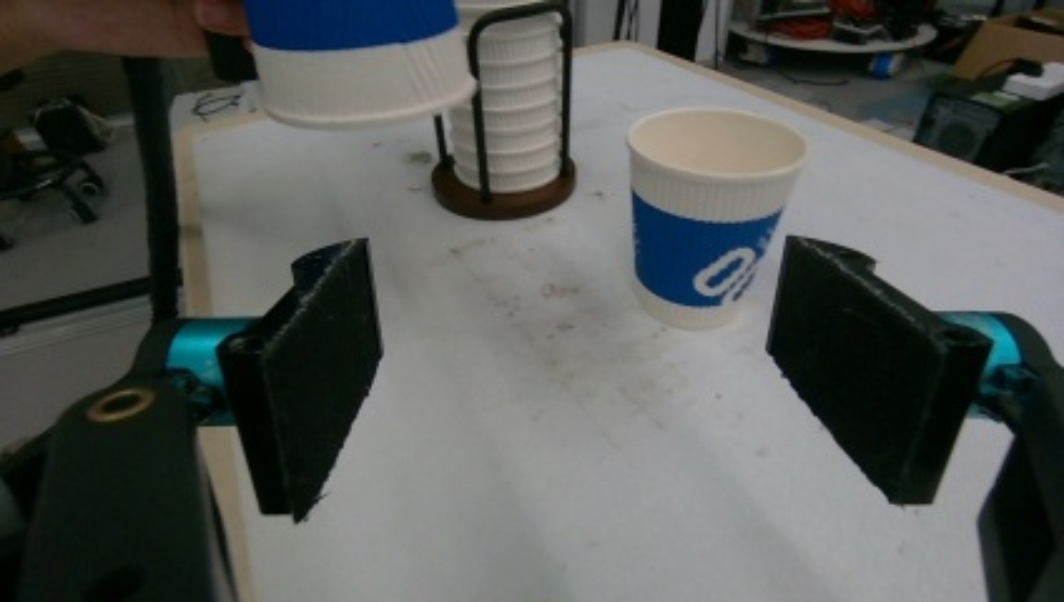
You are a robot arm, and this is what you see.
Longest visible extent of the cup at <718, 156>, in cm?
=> around 11.0cm
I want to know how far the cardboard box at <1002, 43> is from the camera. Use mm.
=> Around 2163mm.
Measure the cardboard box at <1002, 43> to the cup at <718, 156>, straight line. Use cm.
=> Roughly 275.6cm in a straight line.
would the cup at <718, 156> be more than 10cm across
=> No
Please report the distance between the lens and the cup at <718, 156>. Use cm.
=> 28.3cm from the camera.
